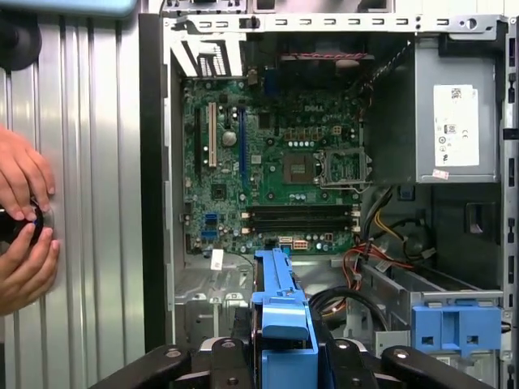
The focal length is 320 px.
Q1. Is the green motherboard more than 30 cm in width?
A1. No

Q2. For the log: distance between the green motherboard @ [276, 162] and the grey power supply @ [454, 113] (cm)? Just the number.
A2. 21.8

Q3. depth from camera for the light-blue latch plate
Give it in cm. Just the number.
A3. 30.2

